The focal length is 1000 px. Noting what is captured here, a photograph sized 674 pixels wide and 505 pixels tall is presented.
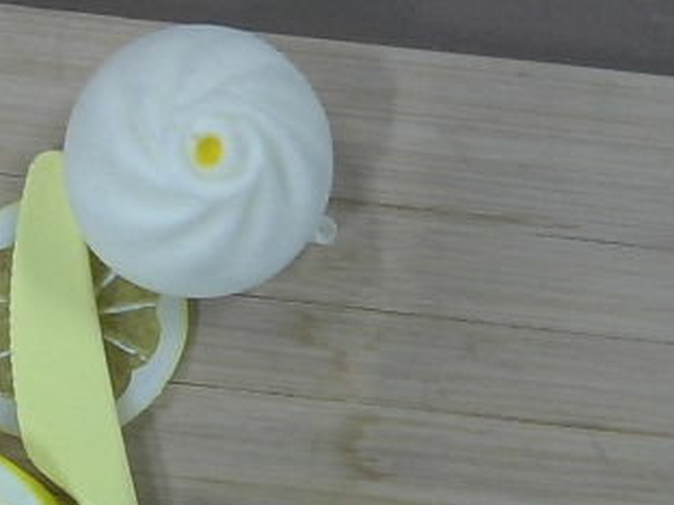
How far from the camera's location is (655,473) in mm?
254

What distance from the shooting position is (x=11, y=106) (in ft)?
0.756

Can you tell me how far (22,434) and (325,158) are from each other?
0.303 feet

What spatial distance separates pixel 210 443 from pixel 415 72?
102 mm

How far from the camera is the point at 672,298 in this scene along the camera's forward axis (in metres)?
0.254

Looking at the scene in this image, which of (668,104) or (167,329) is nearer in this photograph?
(167,329)

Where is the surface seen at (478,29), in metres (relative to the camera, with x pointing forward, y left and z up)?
(0.262, -0.035, 0.057)

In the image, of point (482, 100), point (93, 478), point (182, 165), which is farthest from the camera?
point (482, 100)

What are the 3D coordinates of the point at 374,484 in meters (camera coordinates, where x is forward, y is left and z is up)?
(0.244, -0.009, -0.056)

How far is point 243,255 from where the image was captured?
208 mm

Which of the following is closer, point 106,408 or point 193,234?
point 193,234

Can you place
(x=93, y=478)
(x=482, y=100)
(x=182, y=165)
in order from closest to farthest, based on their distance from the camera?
(x=182, y=165) < (x=93, y=478) < (x=482, y=100)

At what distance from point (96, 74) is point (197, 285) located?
51mm

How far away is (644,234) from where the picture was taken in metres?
0.253

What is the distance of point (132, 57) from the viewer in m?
0.207

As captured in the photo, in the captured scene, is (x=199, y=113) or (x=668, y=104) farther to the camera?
(x=668, y=104)

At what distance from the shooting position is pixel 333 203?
0.242 metres

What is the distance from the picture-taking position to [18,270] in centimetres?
22.4

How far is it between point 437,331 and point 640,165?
6.3cm

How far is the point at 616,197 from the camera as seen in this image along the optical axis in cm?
25.2

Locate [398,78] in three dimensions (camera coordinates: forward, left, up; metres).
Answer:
(0.244, -0.014, 0.042)

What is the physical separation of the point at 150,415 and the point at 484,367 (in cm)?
8.1

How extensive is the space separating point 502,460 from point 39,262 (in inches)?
4.71
